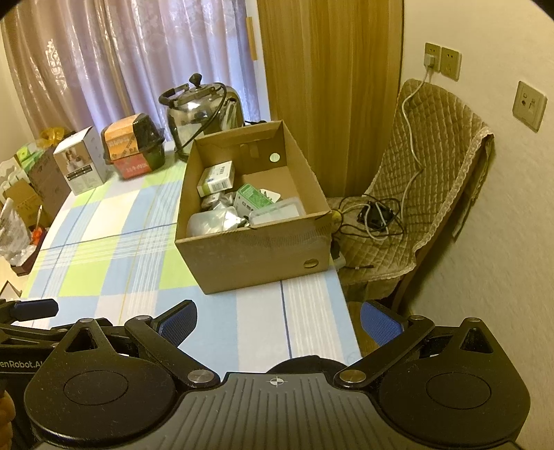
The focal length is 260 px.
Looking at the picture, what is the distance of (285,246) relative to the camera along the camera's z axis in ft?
1.18

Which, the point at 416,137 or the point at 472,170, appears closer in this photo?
the point at 472,170

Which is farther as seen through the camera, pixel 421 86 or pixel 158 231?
pixel 421 86

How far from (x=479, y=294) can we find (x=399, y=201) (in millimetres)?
432

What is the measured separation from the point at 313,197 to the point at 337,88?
61.1 cm

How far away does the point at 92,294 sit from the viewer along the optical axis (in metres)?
0.43

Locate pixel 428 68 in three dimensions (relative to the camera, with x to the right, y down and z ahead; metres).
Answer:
(0.475, -0.534, 0.573)

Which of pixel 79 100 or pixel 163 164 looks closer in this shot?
pixel 163 164

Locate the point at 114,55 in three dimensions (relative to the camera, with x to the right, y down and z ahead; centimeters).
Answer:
(-100.8, -115.0, 106.8)

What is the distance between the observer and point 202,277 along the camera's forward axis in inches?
14.98

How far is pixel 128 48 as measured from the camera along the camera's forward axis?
1.09m

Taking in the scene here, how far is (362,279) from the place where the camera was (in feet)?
2.63

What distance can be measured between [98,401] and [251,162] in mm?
617

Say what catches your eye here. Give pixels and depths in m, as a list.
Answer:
- orange label (133, 145): 0.616 m
- steel kettle (203, 110): 0.595 m
- checked tablecloth (114, 249): 0.514 m
- open cardboard box (256, 256): 0.363 m
- white carton (81, 164): 0.634 m
- green packet (251, 199): 0.427 m

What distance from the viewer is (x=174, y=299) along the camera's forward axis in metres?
0.41

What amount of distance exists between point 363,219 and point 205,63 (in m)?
1.33

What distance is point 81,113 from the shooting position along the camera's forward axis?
128.0 centimetres

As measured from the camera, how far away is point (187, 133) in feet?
2.11
